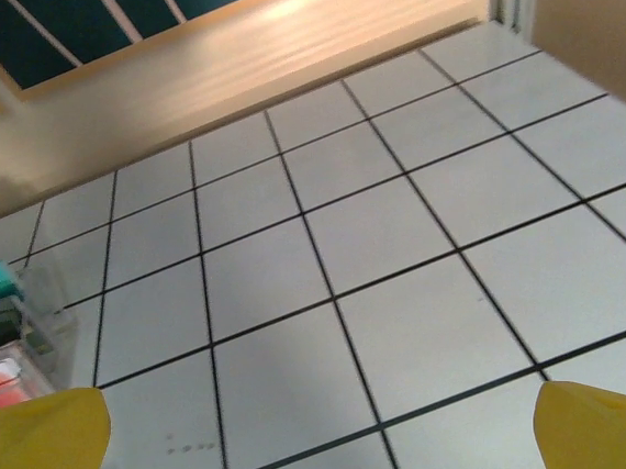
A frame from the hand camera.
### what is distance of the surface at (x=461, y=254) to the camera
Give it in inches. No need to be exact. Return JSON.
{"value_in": 13}

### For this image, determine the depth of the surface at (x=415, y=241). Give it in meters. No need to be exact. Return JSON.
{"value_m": 0.34}

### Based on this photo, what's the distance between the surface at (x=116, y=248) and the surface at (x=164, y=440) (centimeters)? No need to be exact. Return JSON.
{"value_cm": 22}

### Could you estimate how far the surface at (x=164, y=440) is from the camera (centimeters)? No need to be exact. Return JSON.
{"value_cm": 29}

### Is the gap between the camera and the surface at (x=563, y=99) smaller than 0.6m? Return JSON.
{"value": true}

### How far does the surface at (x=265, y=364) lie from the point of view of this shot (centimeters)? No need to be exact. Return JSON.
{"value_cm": 30}

